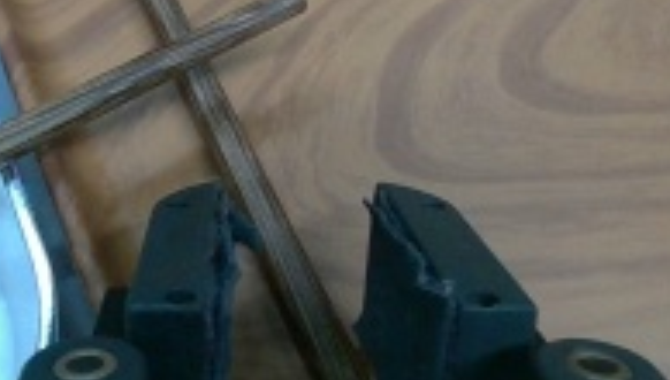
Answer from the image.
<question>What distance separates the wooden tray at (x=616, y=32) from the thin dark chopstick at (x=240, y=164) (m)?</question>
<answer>0.074 m</answer>
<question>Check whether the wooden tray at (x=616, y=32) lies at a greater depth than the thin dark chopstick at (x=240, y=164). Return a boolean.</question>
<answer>true</answer>
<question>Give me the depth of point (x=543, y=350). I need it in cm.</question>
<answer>7.4 cm</answer>
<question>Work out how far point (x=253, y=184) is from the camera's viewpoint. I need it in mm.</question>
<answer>120 mm</answer>
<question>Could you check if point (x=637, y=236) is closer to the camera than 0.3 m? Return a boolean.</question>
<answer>true</answer>
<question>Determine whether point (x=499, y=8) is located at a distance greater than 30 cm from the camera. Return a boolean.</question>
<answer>false</answer>
